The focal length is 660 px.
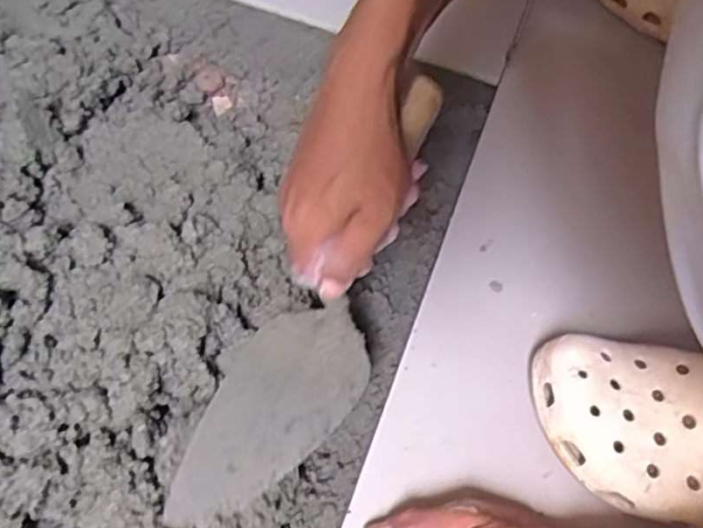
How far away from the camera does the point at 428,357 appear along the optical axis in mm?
457

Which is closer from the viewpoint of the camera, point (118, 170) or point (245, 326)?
point (245, 326)

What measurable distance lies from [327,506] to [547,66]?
459 millimetres

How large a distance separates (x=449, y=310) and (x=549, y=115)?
9.40 inches

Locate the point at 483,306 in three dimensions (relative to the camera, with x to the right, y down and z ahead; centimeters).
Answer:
(9.7, 3.1, 48.4)

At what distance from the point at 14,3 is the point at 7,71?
10.5 centimetres

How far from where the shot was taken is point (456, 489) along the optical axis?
41.4cm

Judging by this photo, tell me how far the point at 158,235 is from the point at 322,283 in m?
0.15

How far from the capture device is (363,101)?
1.159 feet

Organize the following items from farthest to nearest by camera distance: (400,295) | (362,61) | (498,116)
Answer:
(498,116) → (400,295) → (362,61)

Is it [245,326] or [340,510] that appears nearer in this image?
[340,510]

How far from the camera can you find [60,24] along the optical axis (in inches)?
23.50

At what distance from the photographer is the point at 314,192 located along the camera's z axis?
36.4 centimetres

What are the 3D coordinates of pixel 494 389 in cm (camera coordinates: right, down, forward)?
(9.8, 8.5, 44.8)

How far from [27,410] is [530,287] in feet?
1.18

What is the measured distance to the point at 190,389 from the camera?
17.40 inches

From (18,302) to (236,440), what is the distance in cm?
17.9

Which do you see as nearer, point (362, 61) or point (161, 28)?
point (362, 61)

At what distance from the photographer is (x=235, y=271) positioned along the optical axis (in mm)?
476

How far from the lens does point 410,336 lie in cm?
46.5

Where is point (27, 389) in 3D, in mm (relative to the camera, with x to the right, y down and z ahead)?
(-212, 82, 427)

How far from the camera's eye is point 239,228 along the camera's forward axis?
0.50 meters

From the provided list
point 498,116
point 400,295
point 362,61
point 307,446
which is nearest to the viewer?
point 362,61
